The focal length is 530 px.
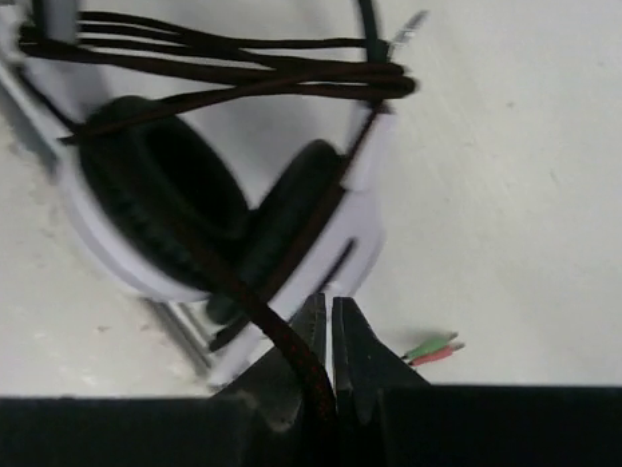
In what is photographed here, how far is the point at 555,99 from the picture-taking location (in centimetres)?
35.2

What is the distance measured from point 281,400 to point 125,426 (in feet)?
0.144

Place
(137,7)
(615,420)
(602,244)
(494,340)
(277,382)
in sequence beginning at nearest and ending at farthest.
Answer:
(615,420)
(277,382)
(137,7)
(602,244)
(494,340)

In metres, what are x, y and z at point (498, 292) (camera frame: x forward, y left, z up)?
(0.400, -0.144, -0.045)

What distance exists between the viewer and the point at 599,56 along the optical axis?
34.2cm

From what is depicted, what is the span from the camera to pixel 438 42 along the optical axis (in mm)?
345

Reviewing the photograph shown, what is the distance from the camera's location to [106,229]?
222 millimetres

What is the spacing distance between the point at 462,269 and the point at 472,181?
0.068 meters

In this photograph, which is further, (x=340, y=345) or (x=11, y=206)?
(x=11, y=206)

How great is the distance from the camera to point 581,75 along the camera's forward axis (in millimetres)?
346

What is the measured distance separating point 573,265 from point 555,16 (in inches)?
7.07

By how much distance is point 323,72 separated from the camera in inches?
7.94

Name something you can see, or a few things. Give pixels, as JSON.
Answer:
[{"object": "braided cable", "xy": [277, 331]}]

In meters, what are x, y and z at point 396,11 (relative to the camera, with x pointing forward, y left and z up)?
(0.341, -0.057, 0.147)

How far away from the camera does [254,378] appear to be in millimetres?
88

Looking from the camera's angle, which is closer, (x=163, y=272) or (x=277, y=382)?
(x=277, y=382)

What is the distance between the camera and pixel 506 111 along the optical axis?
1.171 ft

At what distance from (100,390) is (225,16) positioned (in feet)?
1.017
